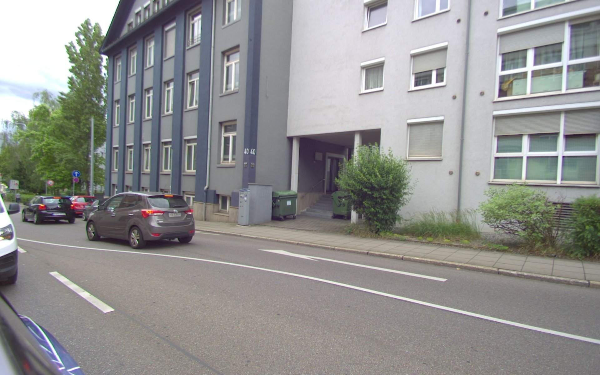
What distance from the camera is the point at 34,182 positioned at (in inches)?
1974

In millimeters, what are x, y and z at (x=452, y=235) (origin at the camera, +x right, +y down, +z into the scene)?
(4884, 1477, 9711)

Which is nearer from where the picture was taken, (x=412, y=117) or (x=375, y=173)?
(x=375, y=173)

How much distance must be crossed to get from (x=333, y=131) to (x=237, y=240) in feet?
23.1

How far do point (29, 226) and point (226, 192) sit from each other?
9.35 meters

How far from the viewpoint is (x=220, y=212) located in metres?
17.0

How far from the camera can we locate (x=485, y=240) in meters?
9.29

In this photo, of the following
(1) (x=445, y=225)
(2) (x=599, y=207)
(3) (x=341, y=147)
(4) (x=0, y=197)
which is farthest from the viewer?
(3) (x=341, y=147)

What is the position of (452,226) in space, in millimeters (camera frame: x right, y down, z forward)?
(4988, 1240, 9888)

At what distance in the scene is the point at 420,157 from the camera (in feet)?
40.8

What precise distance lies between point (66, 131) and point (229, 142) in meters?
27.1

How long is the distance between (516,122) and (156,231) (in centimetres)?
1160

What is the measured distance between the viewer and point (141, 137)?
23.3m

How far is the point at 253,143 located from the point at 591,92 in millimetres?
12267

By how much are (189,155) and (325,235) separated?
12295mm

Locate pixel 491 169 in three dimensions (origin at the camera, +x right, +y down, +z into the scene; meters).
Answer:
(6.74, -0.56, 10.72)

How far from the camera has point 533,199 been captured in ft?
25.9

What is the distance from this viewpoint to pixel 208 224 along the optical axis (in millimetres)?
8949

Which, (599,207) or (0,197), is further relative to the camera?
(599,207)

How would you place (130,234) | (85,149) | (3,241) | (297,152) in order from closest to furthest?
(3,241) → (130,234) → (297,152) → (85,149)

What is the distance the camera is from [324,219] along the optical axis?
16.1m

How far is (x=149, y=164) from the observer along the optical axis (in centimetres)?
2188
